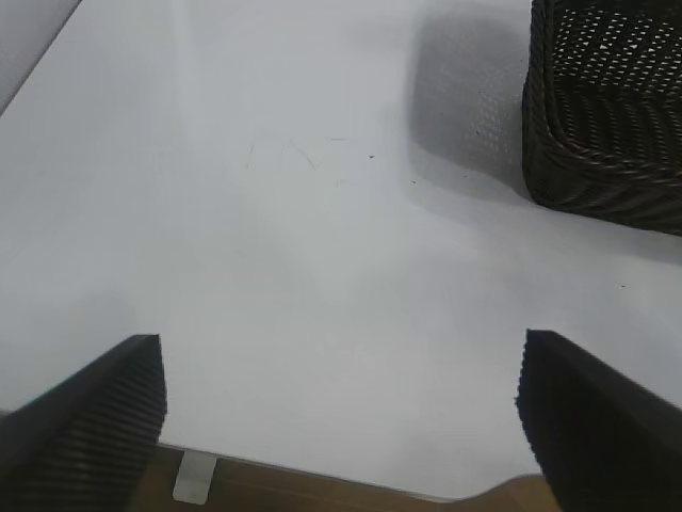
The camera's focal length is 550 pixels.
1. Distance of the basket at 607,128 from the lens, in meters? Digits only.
0.494
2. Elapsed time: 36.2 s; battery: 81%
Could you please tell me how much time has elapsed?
36.2 s
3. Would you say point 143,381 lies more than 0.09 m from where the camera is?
Yes
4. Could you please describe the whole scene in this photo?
The photo looks down on a mostly empty white tabletop with a few small dark marks and scratches. A dark basket is partly in view at the upper right, and two dark, blurry gripper fingers reach in from the lower corners. A strip of brown floor shows beyond the table's edge at the bottom.
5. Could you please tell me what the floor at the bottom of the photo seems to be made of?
It seems to be made of wood or a wood-look material.
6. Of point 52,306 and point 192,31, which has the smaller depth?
point 52,306
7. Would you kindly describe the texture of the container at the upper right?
It has a woven, lattice-like texture with many small openings.
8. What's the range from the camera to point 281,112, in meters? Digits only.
0.471
